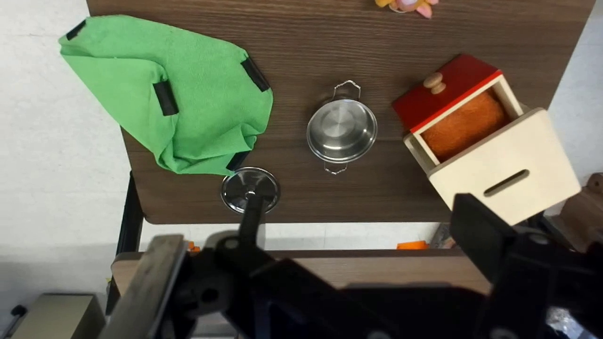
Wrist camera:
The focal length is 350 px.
Question: How wide does the hand have to open to take the steel pot?
A: 9.7 centimetres B: 6.5 centimetres C: 2.9 centimetres D: 4.4 centimetres
Answer: A

Question: Could you estimate how far the steel pot is from the camera?
A: 49.1 centimetres B: 32.5 centimetres
Answer: A

